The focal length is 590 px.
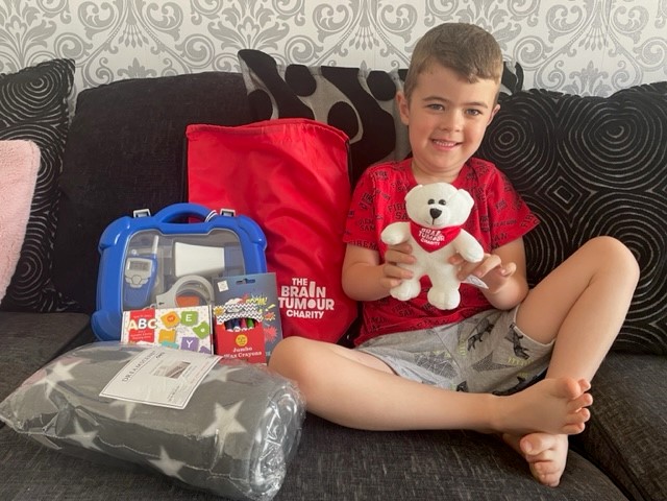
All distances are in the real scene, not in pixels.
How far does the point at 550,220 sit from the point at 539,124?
0.61 feet

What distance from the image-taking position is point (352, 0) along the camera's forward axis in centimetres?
137

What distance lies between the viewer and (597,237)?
1015 mm

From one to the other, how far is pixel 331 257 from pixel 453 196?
359mm

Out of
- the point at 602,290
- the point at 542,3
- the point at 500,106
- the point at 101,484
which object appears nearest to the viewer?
the point at 101,484

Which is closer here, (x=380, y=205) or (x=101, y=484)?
(x=101, y=484)

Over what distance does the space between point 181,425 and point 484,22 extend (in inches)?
43.9

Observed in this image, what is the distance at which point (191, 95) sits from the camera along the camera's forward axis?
1.23 metres

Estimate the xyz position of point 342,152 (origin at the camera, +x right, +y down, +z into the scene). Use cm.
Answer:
(2, -19, 117)

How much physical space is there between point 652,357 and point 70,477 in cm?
95

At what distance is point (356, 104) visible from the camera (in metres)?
1.19

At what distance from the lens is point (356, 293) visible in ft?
3.53

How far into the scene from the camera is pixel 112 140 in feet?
3.95

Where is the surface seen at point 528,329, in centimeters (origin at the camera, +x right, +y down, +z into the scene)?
(33, 13, 99)

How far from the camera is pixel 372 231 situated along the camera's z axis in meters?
1.09

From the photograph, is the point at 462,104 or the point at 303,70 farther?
the point at 303,70

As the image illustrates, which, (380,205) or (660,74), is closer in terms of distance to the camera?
(380,205)

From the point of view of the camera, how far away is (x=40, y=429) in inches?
31.4

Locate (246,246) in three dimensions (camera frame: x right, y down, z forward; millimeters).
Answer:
(-163, -7, 1102)

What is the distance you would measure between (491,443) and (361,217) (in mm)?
455

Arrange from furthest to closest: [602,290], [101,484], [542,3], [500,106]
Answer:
1. [542,3]
2. [500,106]
3. [602,290]
4. [101,484]

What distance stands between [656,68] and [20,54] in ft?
5.05

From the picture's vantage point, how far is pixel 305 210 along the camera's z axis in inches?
44.6
